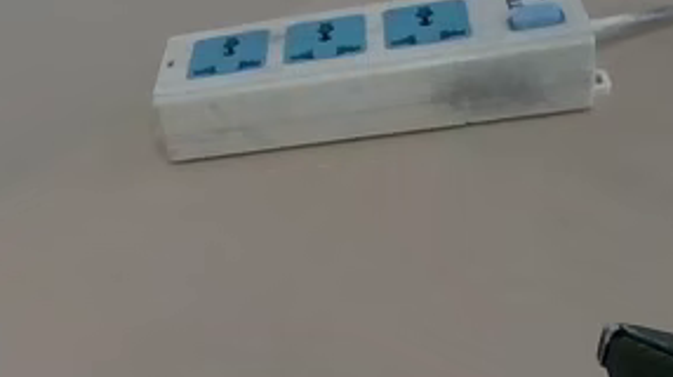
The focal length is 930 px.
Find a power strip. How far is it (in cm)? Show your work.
Pixel: (452, 60)
Opposite edges: (153, 102), (593, 39)
Size in pixels = √((593 - 153)² + (102 - 39)²) = 444 px
Physical size ≈ 16.6 cm
Depth = focal length · physical size / size in pixels = 930 · 16.6 / 444 = 34.8 cm
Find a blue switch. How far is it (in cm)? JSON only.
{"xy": [537, 15], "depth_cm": 34.7}
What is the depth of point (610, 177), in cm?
32.2
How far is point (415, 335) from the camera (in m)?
0.29
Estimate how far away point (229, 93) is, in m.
0.37
